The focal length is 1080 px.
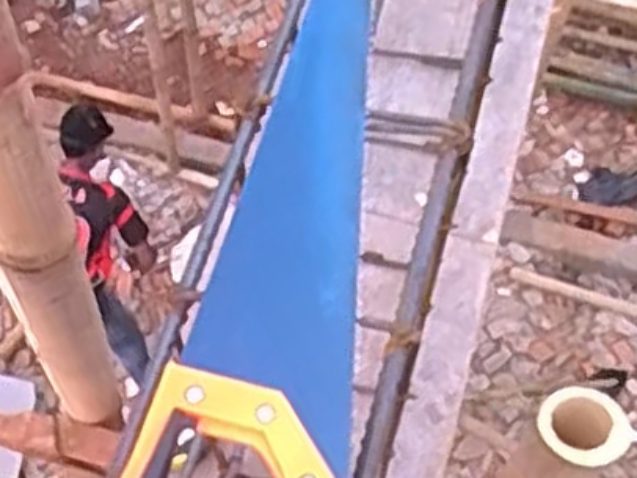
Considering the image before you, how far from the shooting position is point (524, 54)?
1.334 metres

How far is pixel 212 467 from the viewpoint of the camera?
104.3 cm

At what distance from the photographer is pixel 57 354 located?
97.1 centimetres

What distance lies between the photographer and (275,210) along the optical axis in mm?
630

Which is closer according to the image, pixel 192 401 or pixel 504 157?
pixel 192 401

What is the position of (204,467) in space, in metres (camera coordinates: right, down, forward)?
(-0.111, 0.224, 1.048)

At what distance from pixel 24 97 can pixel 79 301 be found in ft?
0.997

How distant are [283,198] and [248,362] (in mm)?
103

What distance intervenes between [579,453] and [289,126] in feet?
1.414

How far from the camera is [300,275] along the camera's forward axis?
610mm

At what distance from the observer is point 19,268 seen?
790mm

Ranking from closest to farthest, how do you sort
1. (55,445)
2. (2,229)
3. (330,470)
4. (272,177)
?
(330,470) → (272,177) → (2,229) → (55,445)

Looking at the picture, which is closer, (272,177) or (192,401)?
(192,401)

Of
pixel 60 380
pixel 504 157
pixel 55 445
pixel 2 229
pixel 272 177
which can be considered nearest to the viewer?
pixel 272 177

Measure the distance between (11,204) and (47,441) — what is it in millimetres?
499

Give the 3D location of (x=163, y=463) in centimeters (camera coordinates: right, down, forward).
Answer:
(-7.7, 11.2, 53.5)

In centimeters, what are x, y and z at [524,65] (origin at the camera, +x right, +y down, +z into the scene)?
(24.9, -21.0, 132.7)

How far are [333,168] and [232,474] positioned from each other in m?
0.482

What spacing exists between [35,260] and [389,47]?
705 millimetres

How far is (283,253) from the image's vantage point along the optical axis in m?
0.617

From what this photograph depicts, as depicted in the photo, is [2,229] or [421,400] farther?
[421,400]

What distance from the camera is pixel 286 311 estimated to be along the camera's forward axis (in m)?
0.602

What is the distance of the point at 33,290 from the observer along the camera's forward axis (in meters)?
0.822
